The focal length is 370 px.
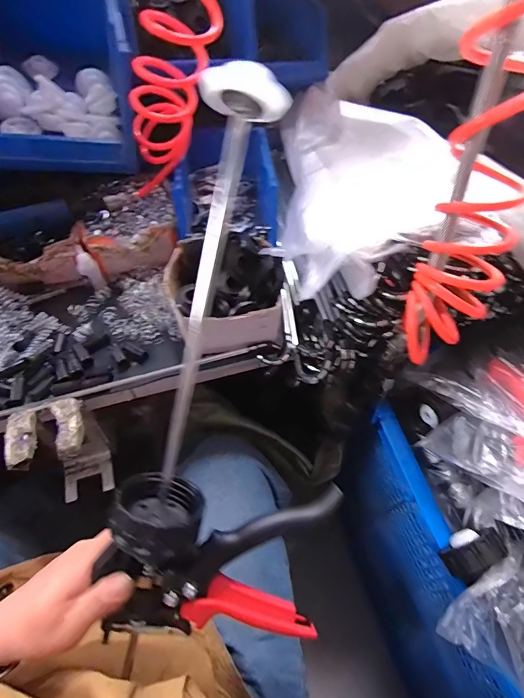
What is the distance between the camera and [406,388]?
58.3 cm

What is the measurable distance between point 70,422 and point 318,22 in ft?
2.61

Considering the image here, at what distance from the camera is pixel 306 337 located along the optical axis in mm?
523

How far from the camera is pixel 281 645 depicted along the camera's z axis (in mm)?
452

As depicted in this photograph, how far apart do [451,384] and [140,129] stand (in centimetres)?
56.8

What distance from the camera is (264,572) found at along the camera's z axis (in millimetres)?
458

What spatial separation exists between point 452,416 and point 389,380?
91mm

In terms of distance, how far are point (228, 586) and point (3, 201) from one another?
627 millimetres

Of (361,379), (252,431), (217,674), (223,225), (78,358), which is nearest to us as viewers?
(223,225)

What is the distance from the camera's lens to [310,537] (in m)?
0.78

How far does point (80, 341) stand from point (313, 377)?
1.027 ft

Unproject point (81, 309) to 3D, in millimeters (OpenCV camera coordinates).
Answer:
(-255, -56, 528)

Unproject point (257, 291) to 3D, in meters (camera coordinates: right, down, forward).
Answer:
(-0.006, -0.075, 0.490)

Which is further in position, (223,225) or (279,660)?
(279,660)

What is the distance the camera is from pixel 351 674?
0.74 meters

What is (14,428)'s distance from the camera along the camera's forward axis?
40.8 centimetres

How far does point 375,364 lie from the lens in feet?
1.67

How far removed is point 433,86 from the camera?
555mm

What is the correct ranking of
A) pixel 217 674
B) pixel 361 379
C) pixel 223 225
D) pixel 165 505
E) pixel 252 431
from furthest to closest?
pixel 252 431, pixel 361 379, pixel 217 674, pixel 165 505, pixel 223 225

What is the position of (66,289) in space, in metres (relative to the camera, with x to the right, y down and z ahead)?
(-0.293, -0.089, 0.560)

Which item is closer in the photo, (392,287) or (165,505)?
(165,505)

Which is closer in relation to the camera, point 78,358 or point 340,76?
point 78,358

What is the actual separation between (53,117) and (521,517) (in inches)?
31.05
